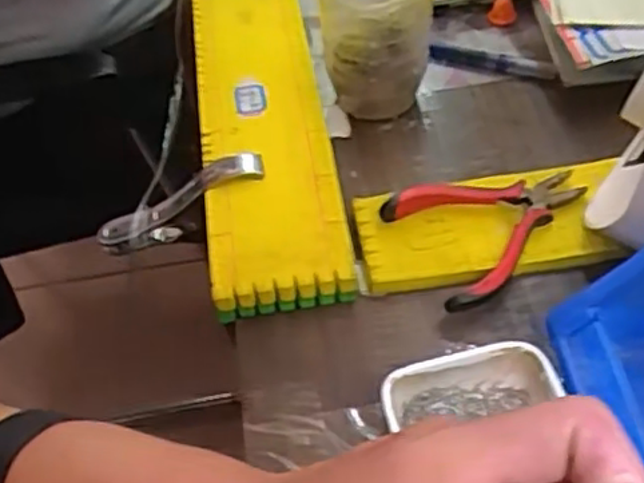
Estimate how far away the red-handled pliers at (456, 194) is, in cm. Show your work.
Opposite edges: (379, 217), (586, 188)
Actual size parallel to the image plane ≈ 12.0 cm
Apparent size = √((586 − 379)² + (217 − 188)²) = 209 px
Focal length ≈ 790 px
Distance from the camera = focal length × actual size / apparent size = 790 × 12.0 / 209 = 45.4 cm
